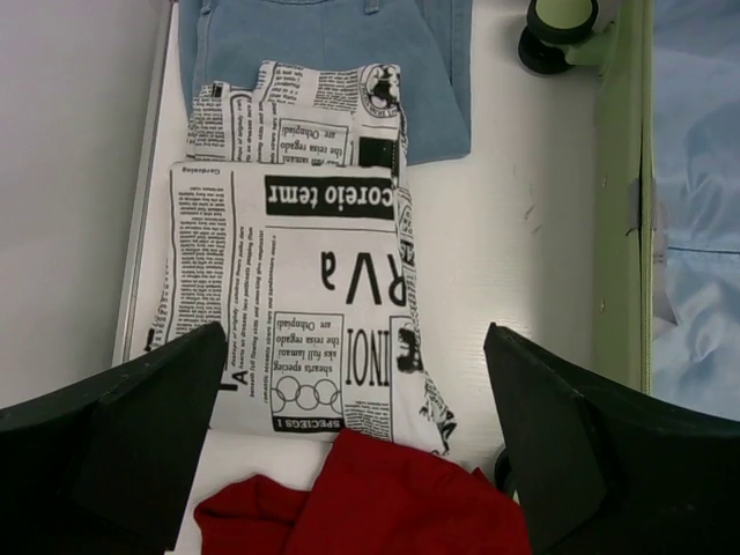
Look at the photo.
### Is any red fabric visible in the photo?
Yes, there is

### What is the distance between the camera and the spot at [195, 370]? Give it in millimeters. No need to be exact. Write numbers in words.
One hundred twenty-six millimetres

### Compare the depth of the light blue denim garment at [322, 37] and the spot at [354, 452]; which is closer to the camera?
The spot at [354, 452]

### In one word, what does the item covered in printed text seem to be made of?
Fabric

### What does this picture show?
Between two dark gripper fingers, a folded cloth printed like a newspaper lies on a white surface, with blue and red fabric items around it and a green-edged object at the right.

